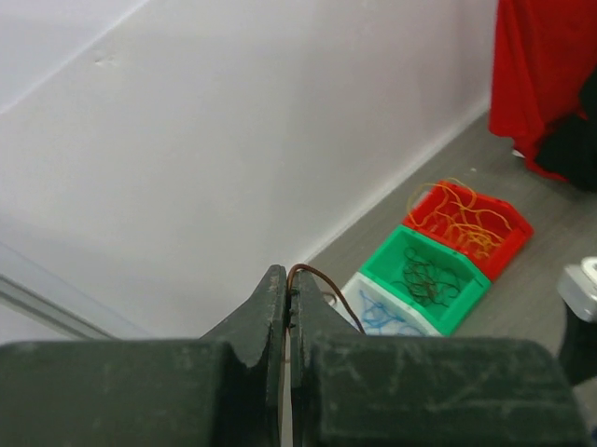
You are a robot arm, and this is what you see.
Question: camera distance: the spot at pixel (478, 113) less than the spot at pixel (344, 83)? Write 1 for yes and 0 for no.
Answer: 0

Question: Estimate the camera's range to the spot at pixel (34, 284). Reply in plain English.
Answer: Approximately 66.6 centimetres.

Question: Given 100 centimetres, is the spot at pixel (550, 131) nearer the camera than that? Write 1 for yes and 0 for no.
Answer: 1

